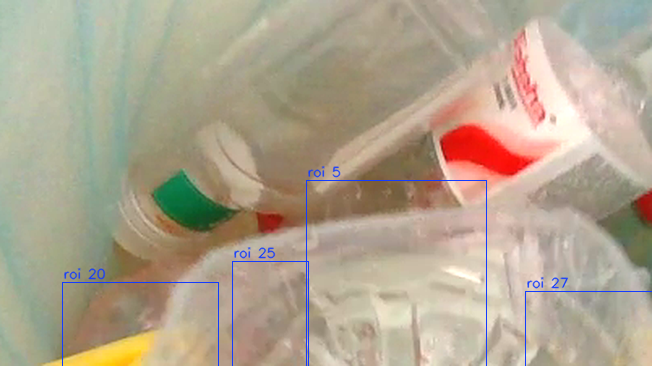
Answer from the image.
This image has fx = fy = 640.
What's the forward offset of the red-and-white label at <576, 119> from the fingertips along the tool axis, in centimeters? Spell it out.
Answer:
Ten centimetres.
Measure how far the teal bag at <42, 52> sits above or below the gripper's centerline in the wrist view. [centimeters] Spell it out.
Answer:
Up by one centimetre.
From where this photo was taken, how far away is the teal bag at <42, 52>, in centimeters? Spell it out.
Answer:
Eighteen centimetres.
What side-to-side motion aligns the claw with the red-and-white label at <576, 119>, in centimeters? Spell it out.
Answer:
Right by five centimetres.
